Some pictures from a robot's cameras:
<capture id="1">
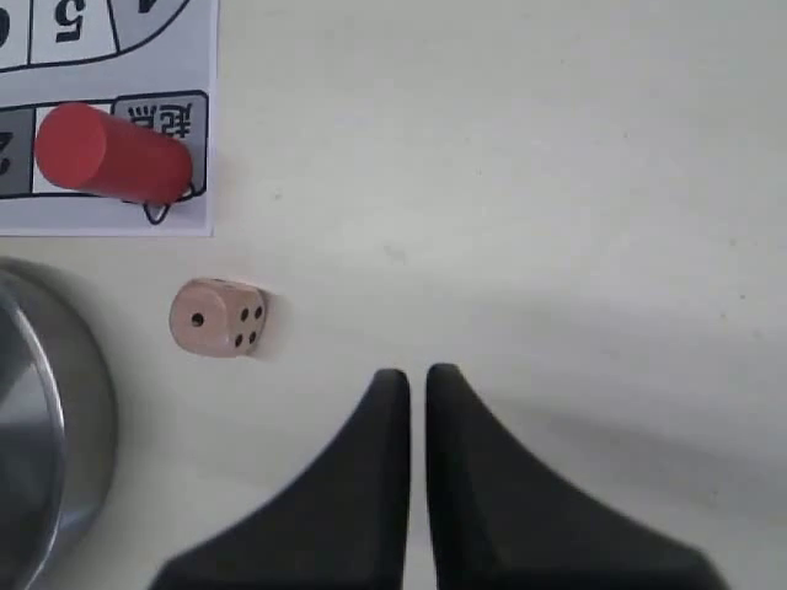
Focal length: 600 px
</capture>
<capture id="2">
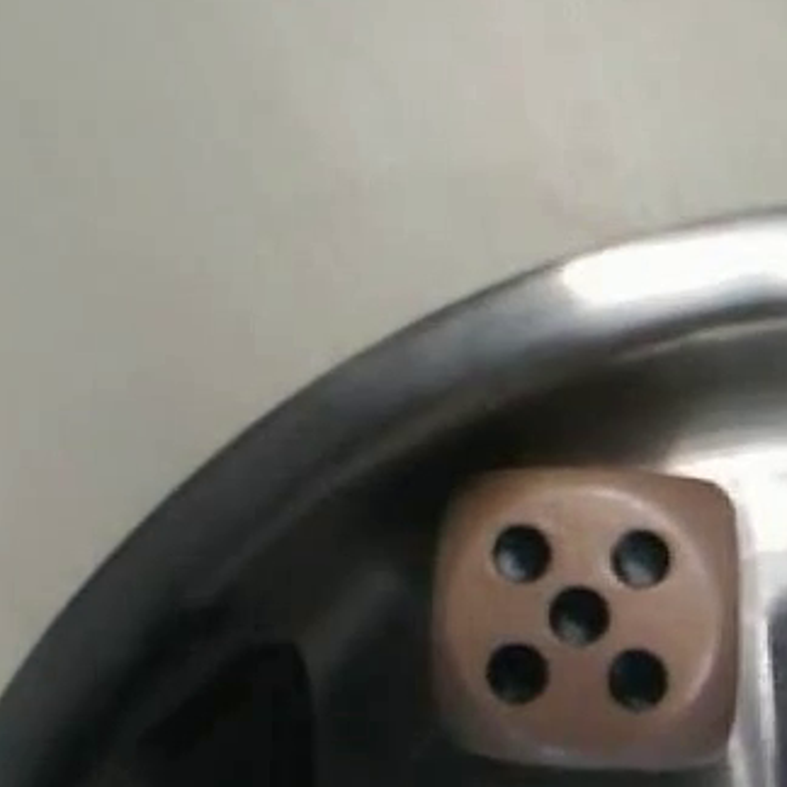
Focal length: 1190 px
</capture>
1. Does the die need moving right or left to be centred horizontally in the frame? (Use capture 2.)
left
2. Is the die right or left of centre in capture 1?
left
